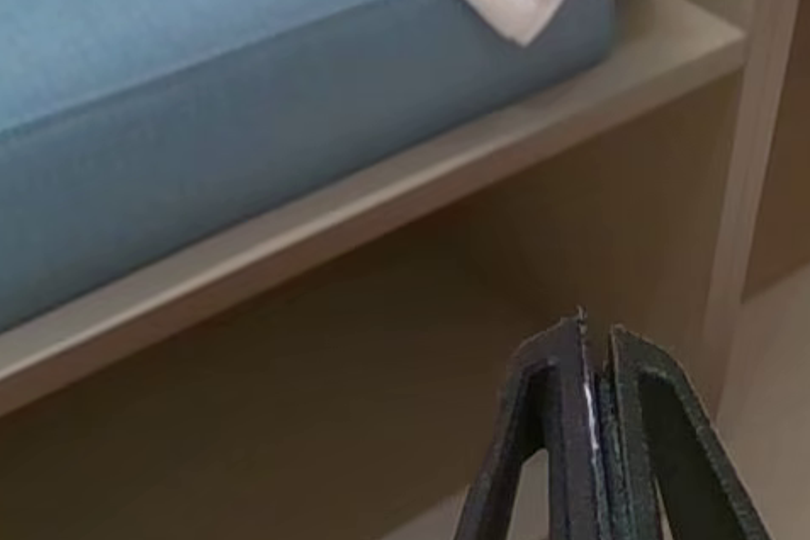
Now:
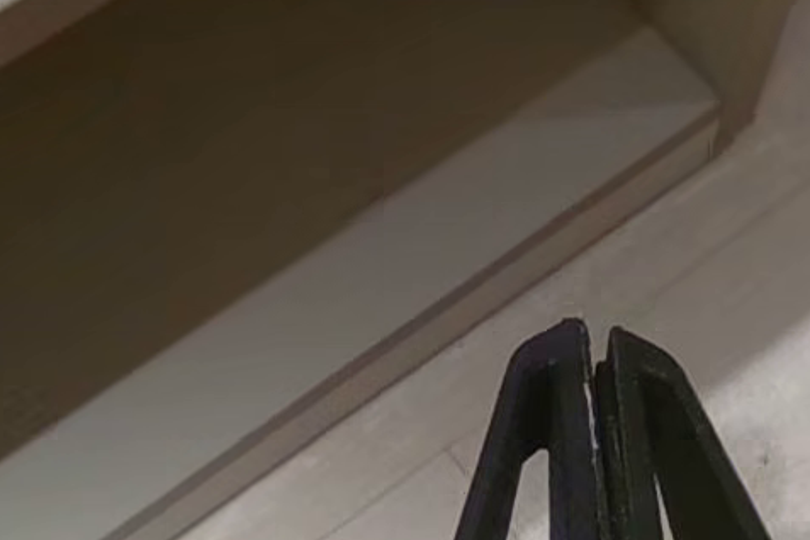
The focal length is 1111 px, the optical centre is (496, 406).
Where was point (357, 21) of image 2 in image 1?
[388, 395]
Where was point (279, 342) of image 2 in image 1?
out of view
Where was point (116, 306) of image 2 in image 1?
out of view
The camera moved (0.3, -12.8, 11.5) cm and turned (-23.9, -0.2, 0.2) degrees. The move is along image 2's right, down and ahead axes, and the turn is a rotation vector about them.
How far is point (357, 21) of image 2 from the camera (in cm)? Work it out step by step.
Same point in image 1: (388, 395)
Lens distortion: small
With the camera's turn undone = (388, 395) rotated by (23.9, 0.2, -0.2) degrees = (381, -99)
Parallax in y = -99 - 21 = -120 px
Pixels from centre = -99 - 406 = -505 px
Depth = (focal length * move down - pixels from centre * move ahead) / parallax = (1111 * (-12.8) - (-505) * 11.5) / (-120) = (-14220.8 - (-5807.5)) / (-120) = -8413.3 / (-120) = 70.1 cm
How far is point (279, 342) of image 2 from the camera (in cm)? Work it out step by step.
Same point in image 1: out of view, so can't triangulate
Depth ≈ 63.7 cm
